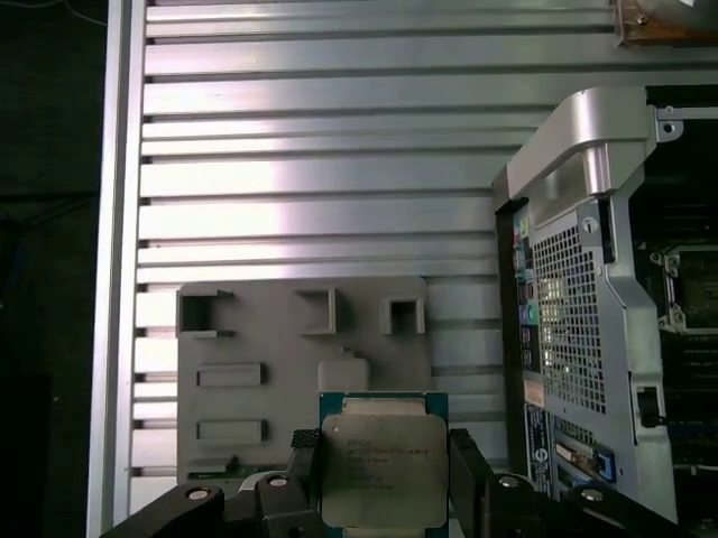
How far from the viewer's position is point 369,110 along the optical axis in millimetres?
416

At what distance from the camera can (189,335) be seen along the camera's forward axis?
0.349m

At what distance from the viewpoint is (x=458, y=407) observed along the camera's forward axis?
38.4cm

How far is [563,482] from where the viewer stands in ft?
1.105

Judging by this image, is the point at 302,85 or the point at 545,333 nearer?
the point at 545,333

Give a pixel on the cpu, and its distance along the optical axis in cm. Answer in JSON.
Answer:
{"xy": [381, 472], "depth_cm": 15.0}

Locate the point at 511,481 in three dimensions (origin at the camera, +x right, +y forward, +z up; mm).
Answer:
(39, 112, -53)

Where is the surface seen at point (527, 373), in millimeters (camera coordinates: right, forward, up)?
(138, 358, -81)

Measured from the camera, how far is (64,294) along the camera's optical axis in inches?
48.64

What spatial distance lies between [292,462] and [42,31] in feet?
5.678

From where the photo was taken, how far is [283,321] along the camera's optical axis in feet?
1.271

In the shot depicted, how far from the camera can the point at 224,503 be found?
0.108 metres

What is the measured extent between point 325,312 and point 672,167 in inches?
11.86

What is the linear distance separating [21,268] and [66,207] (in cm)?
24.2

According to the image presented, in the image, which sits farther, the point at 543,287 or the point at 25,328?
the point at 25,328

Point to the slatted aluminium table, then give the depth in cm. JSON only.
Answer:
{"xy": [338, 146], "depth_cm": 41.2}

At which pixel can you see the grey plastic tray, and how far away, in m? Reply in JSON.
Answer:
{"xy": [281, 370], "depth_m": 0.382}

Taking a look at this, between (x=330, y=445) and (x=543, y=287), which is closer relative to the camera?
(x=330, y=445)

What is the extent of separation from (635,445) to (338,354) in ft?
0.746

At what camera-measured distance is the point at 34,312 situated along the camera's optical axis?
1230 mm
